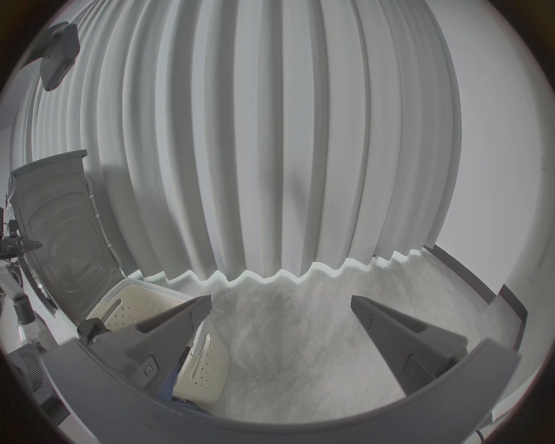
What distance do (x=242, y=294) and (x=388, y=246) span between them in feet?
3.150

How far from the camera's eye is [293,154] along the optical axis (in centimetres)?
60.9

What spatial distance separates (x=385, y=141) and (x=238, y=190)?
2.503 ft

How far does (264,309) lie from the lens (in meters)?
0.668

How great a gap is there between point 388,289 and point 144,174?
142.9 cm

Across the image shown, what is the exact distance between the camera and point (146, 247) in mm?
719

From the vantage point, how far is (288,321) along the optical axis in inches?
23.91

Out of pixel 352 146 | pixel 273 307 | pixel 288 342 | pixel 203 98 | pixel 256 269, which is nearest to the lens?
pixel 203 98

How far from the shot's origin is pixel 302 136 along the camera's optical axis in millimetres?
559

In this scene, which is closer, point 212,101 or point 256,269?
point 212,101

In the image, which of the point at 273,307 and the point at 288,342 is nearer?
the point at 288,342

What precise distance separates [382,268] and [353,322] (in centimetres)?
49.7

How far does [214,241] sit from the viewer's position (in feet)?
2.419

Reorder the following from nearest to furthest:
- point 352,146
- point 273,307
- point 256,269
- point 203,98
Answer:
point 203,98 < point 352,146 < point 273,307 < point 256,269

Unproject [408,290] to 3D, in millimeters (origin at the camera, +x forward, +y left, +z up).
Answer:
(673, -782, -415)

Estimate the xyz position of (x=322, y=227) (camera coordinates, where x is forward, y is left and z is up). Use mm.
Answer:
(813, -248, -32)

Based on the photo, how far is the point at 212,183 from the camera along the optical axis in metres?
0.580

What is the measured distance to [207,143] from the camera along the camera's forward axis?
0.512 m

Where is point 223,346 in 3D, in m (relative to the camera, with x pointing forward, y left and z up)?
(0.394, 0.181, -0.413)

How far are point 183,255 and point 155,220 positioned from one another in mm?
270

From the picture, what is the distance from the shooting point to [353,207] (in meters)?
0.699

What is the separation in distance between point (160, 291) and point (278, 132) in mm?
718

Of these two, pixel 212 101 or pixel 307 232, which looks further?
pixel 307 232
